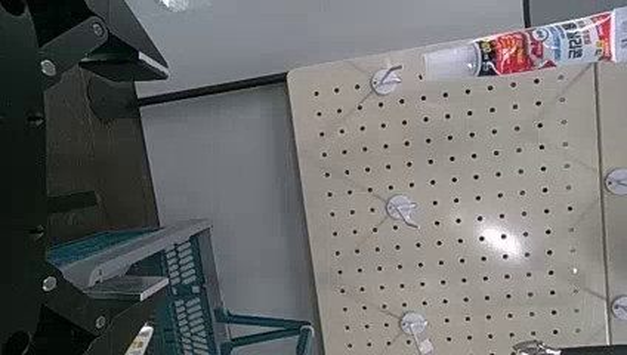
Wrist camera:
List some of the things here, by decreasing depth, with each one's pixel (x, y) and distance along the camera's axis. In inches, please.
1. white adhesive hook: [413, 324]; 18.3 in
2. white adhesive hook: [400, 207]; 17.8 in
3. beige pegboard: [469, 206]; 17.4 in
4. white adhesive hook: [385, 82]; 17.3 in
5. red and white tube: [590, 39]; 12.5 in

